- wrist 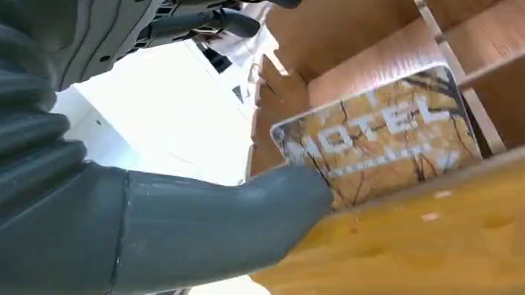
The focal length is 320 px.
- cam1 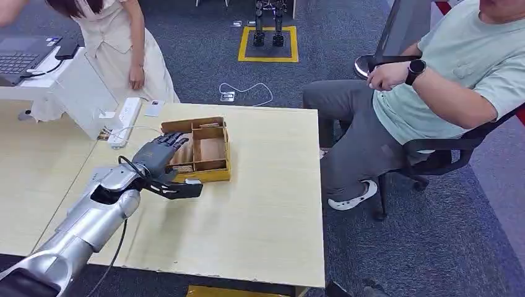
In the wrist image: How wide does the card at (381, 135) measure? around 0.046 m
